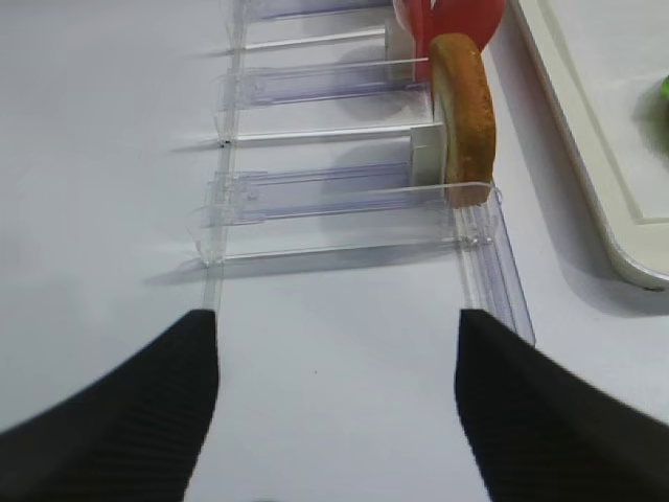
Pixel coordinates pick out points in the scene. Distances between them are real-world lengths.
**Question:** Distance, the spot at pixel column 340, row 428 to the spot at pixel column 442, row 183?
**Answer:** Around 140 mm

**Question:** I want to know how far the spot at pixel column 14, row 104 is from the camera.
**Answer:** Around 395 mm

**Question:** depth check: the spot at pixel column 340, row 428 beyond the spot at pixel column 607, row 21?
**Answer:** No

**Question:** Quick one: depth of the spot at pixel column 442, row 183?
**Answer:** Around 284 mm

